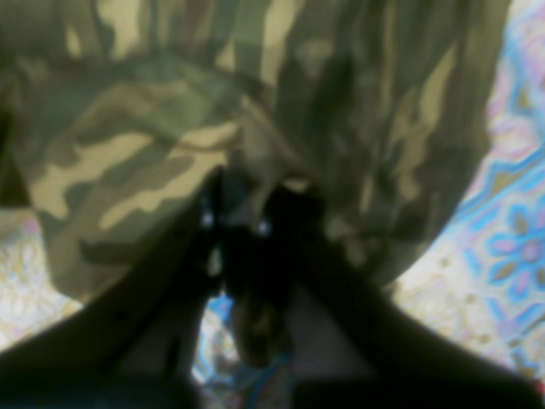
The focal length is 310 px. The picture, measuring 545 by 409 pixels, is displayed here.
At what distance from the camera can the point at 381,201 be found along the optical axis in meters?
0.17

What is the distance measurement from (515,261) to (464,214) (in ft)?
0.18

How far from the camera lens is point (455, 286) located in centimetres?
21.3

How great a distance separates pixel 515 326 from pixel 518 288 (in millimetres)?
29

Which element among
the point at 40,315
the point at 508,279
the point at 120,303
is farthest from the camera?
the point at 508,279

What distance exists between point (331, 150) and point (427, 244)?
0.09 m

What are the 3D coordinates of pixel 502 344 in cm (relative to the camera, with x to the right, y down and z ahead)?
(15.9, 9.7, 23.0)

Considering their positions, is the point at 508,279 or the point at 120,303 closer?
the point at 120,303

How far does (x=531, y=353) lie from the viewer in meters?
0.24

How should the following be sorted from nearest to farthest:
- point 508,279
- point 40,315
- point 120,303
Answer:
point 120,303
point 40,315
point 508,279

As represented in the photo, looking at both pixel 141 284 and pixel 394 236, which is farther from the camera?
pixel 394 236

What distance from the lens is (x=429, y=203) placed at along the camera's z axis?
18.4cm

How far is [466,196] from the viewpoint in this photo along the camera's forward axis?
200mm

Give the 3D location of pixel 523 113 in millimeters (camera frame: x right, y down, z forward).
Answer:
(148, -54, 198)

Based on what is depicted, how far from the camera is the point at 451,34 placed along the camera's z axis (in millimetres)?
174

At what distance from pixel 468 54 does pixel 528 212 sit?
0.11m

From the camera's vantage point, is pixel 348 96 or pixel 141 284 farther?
pixel 348 96

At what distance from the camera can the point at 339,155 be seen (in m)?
0.17

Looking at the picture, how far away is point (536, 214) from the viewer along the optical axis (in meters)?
0.21

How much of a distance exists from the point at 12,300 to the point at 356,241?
0.19 m

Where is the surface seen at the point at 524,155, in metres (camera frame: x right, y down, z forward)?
(0.153, -0.030, 0.204)

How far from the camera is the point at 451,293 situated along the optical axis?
8.40 inches

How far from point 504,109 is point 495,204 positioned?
57 millimetres
